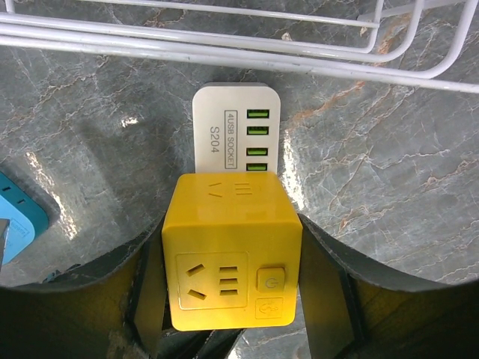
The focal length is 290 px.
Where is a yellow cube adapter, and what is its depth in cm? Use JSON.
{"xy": [232, 233], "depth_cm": 12.0}
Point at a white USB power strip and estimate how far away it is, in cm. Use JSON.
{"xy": [235, 115], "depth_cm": 16.3}
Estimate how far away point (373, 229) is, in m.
0.223
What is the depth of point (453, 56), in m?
0.107
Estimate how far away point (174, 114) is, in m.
0.194
